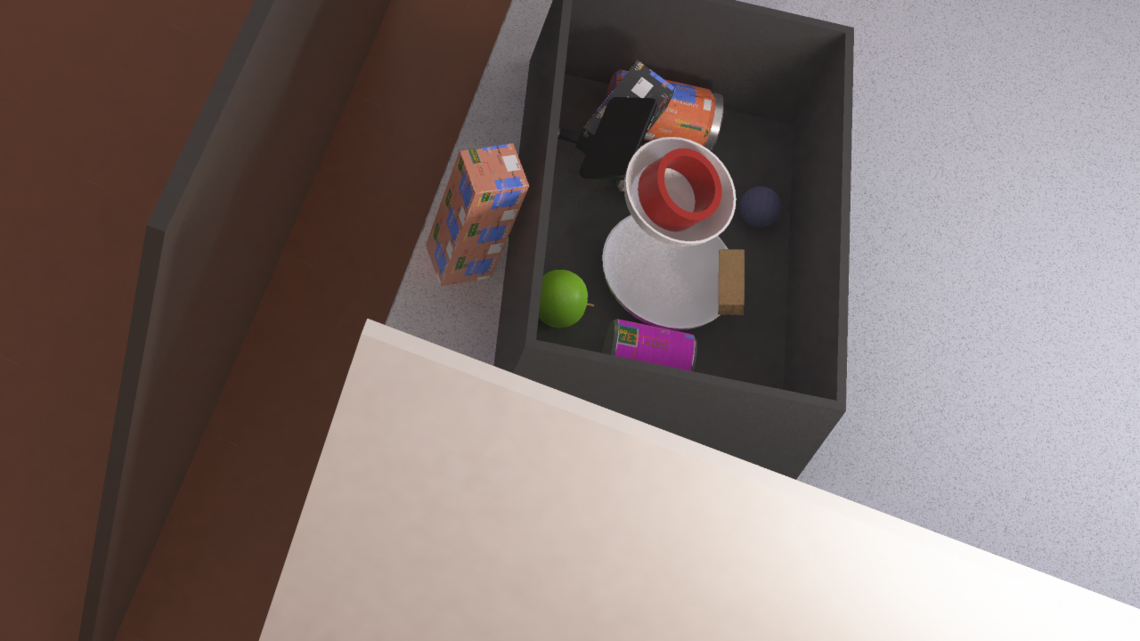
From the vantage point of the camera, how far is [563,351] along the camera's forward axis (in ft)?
8.943

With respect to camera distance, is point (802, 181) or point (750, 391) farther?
point (802, 181)

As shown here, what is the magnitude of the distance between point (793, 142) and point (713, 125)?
0.161 metres

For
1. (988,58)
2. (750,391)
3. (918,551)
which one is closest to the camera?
(918,551)

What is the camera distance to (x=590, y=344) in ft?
9.845

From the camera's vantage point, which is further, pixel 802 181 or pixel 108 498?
pixel 802 181

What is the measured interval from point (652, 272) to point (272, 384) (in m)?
1.049

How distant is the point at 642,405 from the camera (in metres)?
2.810

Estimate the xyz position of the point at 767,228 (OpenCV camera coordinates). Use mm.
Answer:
(272, -127, 3168)

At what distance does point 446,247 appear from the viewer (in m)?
2.942

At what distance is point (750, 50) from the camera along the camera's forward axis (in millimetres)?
3141

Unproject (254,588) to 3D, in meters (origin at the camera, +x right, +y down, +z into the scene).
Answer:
(-0.510, 0.432, 3.711)

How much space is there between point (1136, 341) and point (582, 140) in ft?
2.765

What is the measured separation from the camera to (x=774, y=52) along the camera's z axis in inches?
123.67

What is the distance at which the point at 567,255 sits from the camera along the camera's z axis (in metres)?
3.063

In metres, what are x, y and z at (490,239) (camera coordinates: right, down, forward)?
(-0.101, -0.104, 2.924)

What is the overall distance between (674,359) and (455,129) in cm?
143.9

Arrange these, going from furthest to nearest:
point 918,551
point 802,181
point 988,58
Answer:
point 988,58 → point 802,181 → point 918,551

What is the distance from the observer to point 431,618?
2.894 m

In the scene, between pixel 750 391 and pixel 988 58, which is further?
pixel 988 58

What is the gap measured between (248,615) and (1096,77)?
5.157ft

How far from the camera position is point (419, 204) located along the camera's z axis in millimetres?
4169

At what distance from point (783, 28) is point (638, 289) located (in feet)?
1.329
